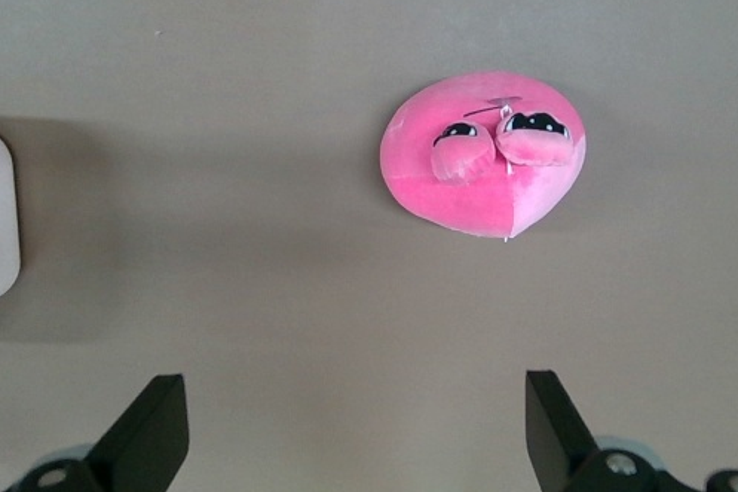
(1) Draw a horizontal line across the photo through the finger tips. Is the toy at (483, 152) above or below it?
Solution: above
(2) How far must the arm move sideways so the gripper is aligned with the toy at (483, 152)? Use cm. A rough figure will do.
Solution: right: 8 cm
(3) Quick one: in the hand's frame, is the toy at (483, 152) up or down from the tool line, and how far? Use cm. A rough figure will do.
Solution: up: 4 cm
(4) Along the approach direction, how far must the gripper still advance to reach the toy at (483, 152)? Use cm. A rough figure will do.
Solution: 27 cm
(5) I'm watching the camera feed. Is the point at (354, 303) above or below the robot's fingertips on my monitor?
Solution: above
